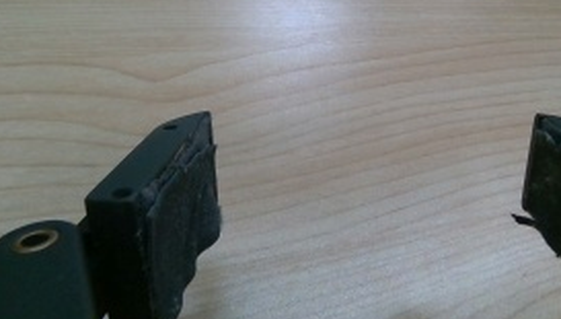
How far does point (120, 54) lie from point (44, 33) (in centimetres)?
2.9

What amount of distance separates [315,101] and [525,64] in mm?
102

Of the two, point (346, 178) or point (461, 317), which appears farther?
point (346, 178)

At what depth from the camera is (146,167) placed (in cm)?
7.4

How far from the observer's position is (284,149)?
14.6 centimetres

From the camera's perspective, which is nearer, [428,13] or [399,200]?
[399,200]

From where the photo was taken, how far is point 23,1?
17.8cm

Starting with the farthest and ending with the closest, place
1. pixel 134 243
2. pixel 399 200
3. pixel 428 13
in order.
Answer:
pixel 428 13, pixel 399 200, pixel 134 243

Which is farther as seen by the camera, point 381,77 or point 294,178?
point 381,77

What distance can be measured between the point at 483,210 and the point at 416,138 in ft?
0.109

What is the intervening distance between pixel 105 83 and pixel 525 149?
0.150m

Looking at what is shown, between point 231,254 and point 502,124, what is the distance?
0.112 metres

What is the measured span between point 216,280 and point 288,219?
0.086 feet

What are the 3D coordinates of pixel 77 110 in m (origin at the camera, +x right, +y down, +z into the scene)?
(-0.064, -0.016, 0.148)

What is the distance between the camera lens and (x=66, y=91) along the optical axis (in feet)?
0.501

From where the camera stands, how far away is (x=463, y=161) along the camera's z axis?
15.0 cm

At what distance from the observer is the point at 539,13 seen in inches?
8.42

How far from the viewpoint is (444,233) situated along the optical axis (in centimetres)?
13.2

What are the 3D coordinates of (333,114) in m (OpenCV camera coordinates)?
(0.019, -0.016, 0.157)

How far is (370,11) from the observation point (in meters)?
0.199

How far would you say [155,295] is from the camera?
71 mm

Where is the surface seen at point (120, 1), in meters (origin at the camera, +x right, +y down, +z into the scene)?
(-0.064, -0.064, 0.184)

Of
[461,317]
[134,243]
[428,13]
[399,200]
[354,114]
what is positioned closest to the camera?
[134,243]
